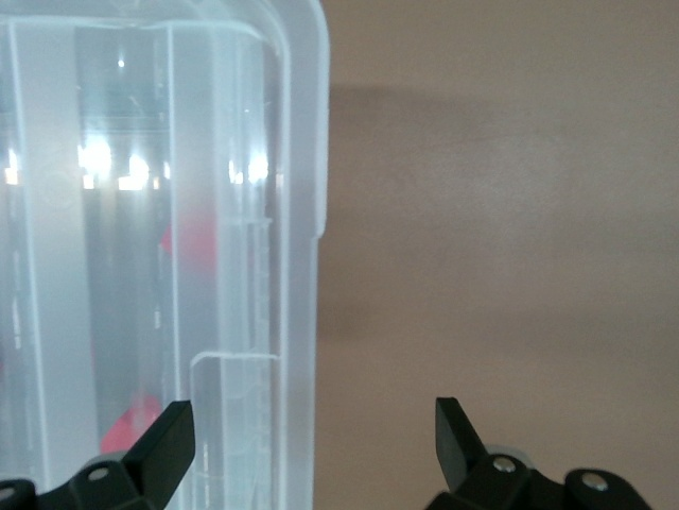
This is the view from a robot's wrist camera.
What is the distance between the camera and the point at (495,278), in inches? Maybe 13.5 inches.
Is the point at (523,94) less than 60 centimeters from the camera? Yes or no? Yes
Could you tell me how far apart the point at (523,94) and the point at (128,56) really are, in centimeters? Close to 28.9 centimeters.
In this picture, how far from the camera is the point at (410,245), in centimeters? I'd estimate 33.8 centimeters.
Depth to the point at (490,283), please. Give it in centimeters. The depth is 34.3 centimeters.
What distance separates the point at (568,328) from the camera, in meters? Maybe 0.347 meters.
